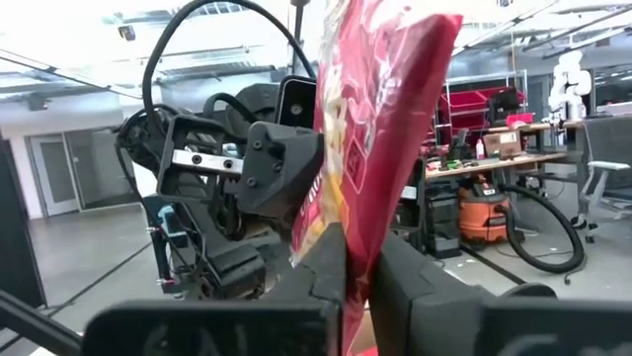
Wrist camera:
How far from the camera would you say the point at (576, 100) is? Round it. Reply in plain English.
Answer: The point at (576, 100) lies at roughly 273 centimeters from the camera.
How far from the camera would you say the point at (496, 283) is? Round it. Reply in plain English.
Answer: The point at (496, 283) lies at roughly 214 centimeters from the camera.
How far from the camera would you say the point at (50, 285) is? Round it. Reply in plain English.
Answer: The point at (50, 285) lies at roughly 295 centimeters from the camera.
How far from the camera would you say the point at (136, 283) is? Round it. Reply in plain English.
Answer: The point at (136, 283) lies at roughly 276 centimeters from the camera.
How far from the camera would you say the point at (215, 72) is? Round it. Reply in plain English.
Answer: The point at (215, 72) lies at roughly 478 centimeters from the camera.
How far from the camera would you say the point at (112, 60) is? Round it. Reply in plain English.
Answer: The point at (112, 60) lies at roughly 426 centimeters from the camera.
